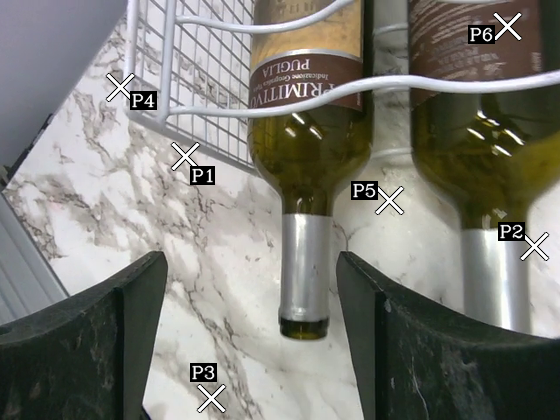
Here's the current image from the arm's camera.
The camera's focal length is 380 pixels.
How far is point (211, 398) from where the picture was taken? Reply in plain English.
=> Estimated at 10.9 inches.
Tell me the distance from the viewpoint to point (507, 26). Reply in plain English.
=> It's about 6.4 inches away.
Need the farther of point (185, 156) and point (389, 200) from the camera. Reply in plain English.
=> Looks like point (185, 156).
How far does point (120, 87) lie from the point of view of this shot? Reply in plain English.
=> About 13.6 inches.
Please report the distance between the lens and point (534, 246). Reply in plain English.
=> Looks like 8.7 inches.
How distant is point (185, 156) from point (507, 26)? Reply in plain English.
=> About 9.1 inches, straight-line.
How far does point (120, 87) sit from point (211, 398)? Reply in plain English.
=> My estimate is 11.0 inches.
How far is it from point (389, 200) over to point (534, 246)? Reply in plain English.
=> It's about 3.3 inches.
